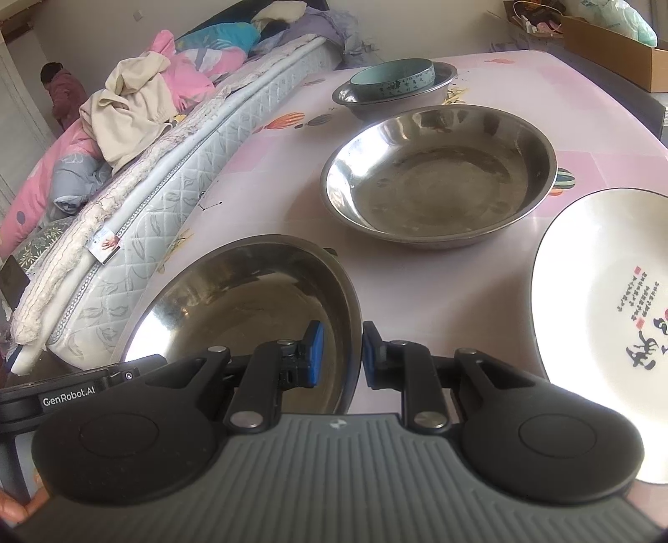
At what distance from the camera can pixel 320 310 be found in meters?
0.172

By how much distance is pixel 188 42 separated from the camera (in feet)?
4.408

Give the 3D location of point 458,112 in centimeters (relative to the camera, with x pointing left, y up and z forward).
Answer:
(-11.9, 14.0, 27.1)

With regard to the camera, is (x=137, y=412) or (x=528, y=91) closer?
(x=137, y=412)

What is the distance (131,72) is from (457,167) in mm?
1046

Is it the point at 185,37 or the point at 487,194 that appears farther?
the point at 185,37

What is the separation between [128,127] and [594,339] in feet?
3.651

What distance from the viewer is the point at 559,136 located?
0.251m

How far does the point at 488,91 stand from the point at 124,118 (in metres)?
0.986

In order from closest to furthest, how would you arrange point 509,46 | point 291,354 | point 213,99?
1. point 291,354
2. point 213,99
3. point 509,46

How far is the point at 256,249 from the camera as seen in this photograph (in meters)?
0.197

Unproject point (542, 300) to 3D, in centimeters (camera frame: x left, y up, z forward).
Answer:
(-10.3, -2.3, 13.3)

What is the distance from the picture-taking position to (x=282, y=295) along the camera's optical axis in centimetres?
18.9

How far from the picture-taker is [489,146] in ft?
0.834

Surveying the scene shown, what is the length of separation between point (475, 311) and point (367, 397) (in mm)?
81

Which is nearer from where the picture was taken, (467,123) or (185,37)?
(467,123)

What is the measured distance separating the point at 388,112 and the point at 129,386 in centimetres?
35.1

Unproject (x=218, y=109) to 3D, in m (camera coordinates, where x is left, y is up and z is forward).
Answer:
(0.330, 0.402, 0.757)

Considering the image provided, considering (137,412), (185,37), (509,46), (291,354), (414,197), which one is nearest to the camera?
(137,412)

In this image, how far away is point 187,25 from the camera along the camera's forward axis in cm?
159.2

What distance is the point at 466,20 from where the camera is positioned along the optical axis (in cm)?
129.3

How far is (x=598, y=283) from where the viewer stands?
14.7cm

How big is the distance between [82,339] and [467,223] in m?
0.624
